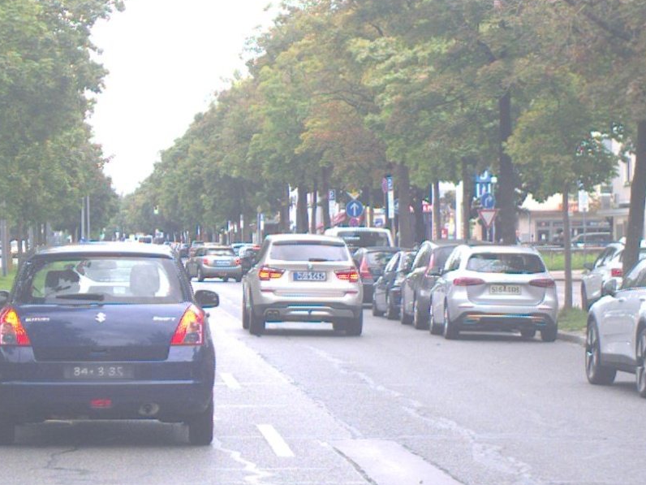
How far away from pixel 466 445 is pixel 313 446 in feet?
3.71

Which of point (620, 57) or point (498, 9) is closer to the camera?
point (620, 57)

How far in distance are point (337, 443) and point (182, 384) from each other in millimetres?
1903

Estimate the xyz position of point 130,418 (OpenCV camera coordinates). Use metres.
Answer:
(-1.35, 1.23, 19.50)

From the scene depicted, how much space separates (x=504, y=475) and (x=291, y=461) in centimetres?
165

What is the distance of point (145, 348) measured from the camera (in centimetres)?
1946

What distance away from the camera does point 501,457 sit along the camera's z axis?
779 inches

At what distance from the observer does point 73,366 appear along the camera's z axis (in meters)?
19.5

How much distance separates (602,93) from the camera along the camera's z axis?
164ft

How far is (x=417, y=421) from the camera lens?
23.6 metres

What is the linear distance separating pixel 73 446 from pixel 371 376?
35.4ft

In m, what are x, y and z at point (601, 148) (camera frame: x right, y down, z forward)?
(5.19, -1.75, 52.39)

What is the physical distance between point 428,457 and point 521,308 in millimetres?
24715

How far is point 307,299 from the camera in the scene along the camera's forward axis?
44.5 m

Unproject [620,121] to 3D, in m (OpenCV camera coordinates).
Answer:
(5.38, -2.18, 50.90)

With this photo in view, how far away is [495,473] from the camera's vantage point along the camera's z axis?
1817 centimetres

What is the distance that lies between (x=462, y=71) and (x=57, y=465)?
1569 inches

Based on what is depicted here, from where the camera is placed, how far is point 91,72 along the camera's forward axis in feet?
207

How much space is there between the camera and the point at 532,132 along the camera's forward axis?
58798 mm
